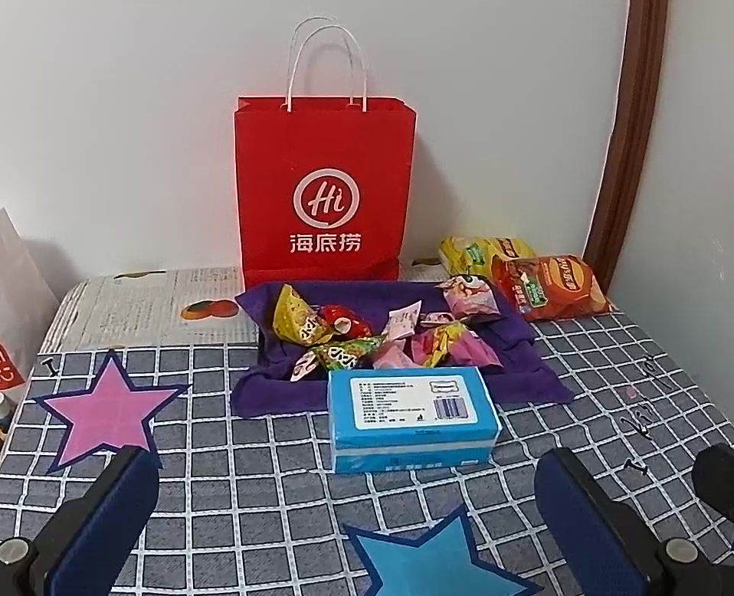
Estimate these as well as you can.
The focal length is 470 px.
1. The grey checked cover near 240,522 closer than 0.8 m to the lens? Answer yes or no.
Yes
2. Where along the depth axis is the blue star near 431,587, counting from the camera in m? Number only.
0.320
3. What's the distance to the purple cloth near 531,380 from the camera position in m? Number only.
0.509
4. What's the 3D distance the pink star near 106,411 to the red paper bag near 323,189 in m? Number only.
0.373
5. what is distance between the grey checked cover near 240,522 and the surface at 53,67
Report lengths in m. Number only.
0.636
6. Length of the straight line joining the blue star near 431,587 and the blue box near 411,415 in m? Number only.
0.156
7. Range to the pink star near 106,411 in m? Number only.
0.446
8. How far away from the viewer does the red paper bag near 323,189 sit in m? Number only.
0.585
